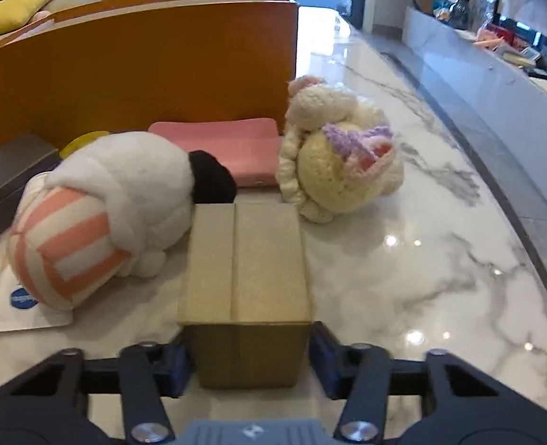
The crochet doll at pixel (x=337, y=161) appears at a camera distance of 17.7 cm.
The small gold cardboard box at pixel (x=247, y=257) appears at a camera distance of 11.4 cm.
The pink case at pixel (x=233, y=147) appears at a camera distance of 24.2 cm.
